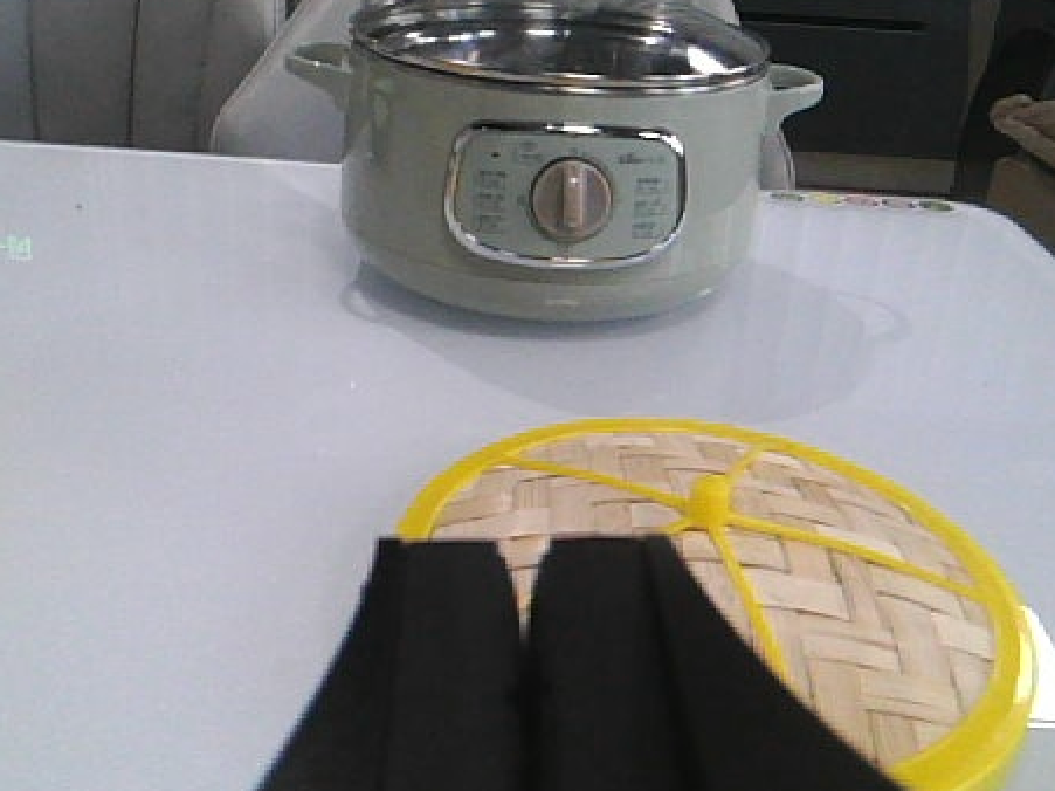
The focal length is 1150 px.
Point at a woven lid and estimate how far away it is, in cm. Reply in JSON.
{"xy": [885, 618], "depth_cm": 37.0}
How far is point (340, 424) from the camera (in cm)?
52.0
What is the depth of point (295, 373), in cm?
56.4
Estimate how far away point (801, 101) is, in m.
0.652
